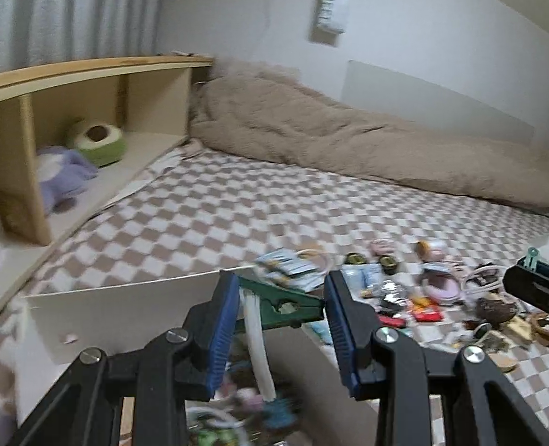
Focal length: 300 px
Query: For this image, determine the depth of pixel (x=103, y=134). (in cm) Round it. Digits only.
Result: 65
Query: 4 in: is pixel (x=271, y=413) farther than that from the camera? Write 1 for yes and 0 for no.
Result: 1
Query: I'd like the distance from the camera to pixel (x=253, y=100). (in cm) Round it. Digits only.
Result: 95
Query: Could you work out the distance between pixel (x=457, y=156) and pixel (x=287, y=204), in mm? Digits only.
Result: 753
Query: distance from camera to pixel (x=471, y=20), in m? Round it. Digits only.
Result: 0.91
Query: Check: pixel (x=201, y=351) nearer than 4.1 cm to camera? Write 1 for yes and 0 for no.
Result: 0
